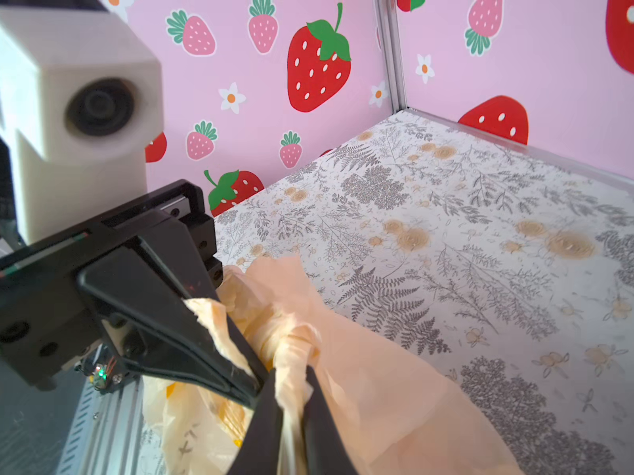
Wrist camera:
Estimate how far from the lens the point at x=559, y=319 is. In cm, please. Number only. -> 30.0
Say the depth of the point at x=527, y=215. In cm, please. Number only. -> 39.4
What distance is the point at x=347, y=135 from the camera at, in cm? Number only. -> 77.8
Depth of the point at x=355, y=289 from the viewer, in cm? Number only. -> 39.8
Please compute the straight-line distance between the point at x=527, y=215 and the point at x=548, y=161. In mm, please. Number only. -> 120
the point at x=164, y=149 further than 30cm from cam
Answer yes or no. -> Yes.
